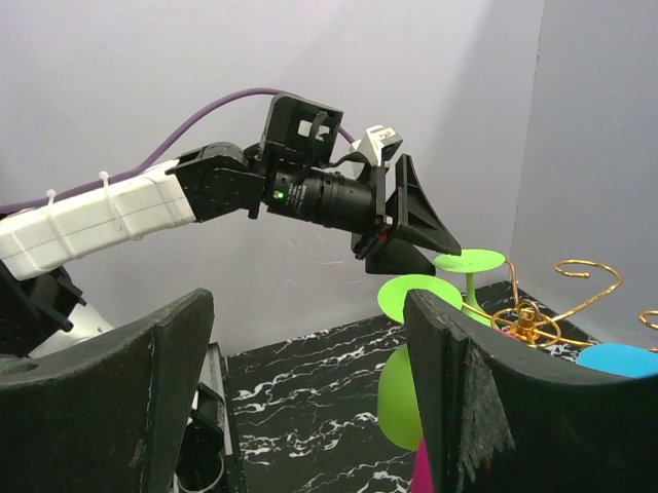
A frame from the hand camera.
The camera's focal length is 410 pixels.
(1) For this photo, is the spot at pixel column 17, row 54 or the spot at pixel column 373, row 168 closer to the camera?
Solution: spot at pixel column 373, row 168
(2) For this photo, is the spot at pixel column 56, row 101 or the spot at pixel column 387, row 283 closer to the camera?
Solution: spot at pixel column 387, row 283
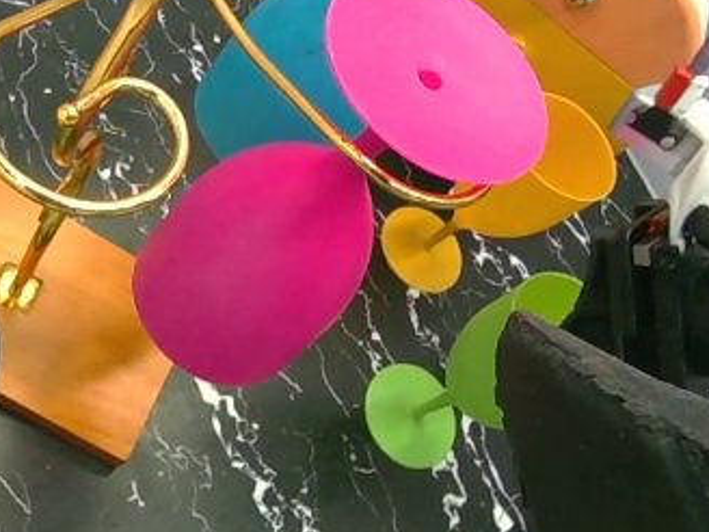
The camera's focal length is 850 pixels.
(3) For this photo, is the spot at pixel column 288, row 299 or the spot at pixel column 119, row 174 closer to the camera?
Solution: spot at pixel column 288, row 299
